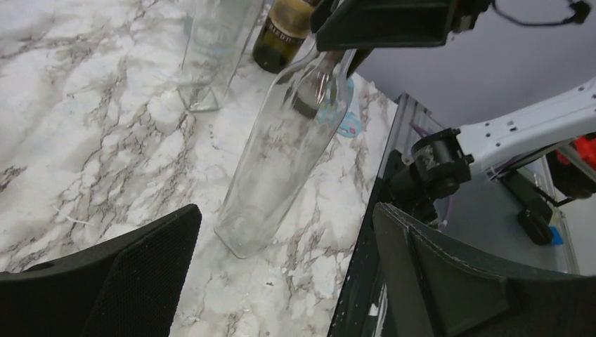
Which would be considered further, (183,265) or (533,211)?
(533,211)

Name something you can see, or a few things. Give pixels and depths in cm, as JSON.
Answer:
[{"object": "bottle", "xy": [281, 154], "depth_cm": 25.1}]

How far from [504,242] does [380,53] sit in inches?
19.46

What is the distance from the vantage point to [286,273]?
0.381 metres

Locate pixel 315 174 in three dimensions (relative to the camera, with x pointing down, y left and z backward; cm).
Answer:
(0.4, -2.3, -48.5)

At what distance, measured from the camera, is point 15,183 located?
0.964ft

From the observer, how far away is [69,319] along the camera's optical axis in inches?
2.54

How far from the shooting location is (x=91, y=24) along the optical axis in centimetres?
42.3

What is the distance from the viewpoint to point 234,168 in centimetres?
42.0

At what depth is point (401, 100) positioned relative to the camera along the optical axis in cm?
72.8

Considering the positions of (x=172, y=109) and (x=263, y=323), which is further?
(x=172, y=109)

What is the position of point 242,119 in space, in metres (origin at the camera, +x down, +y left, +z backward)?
(-0.082, 0.090, -0.469)

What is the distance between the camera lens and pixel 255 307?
0.344 meters

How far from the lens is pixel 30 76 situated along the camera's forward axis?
350mm

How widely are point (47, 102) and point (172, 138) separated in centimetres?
13.7

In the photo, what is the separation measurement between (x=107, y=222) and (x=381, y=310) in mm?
360

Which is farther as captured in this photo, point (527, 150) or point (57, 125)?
point (527, 150)

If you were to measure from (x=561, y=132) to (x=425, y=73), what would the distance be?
0.354m
